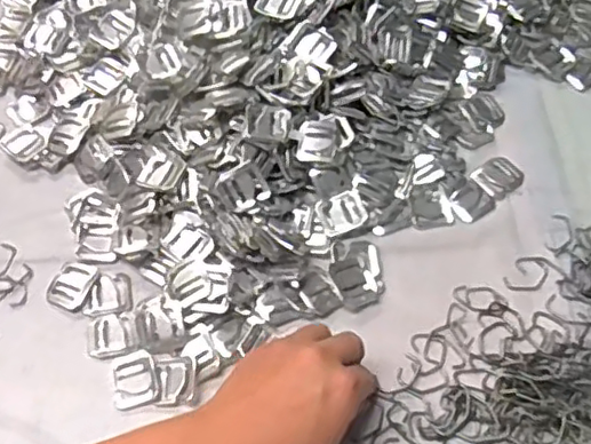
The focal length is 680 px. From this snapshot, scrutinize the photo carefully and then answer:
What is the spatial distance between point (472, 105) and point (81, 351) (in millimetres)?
368

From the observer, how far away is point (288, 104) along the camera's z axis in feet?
1.722

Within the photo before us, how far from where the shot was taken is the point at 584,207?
0.528 meters

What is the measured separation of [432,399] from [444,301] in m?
0.072

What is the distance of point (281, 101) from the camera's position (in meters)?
0.525

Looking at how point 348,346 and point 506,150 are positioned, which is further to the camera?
point 506,150

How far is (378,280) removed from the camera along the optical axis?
488mm

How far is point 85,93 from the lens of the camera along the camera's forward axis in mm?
570

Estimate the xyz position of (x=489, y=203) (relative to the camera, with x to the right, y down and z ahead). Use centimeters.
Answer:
(14.9, -1.4, 52.9)

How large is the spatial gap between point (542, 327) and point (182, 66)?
0.335 m

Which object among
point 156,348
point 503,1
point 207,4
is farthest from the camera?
point 503,1

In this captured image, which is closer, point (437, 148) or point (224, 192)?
point (224, 192)

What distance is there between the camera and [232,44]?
53.6cm

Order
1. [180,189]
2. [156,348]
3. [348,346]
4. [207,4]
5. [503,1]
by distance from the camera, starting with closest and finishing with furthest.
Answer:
[348,346]
[156,348]
[180,189]
[207,4]
[503,1]

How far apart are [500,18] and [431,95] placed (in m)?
0.110

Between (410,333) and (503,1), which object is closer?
(410,333)

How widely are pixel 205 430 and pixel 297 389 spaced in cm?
5.3

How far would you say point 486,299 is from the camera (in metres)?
0.486

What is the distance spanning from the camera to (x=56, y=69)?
0.588 metres

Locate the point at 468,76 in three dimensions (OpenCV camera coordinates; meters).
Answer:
(0.147, -0.124, 0.587)

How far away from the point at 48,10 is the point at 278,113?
0.879 ft

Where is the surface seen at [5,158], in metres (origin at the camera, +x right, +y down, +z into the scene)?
(-0.235, -0.051, 0.538)

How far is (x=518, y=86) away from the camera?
1.942ft
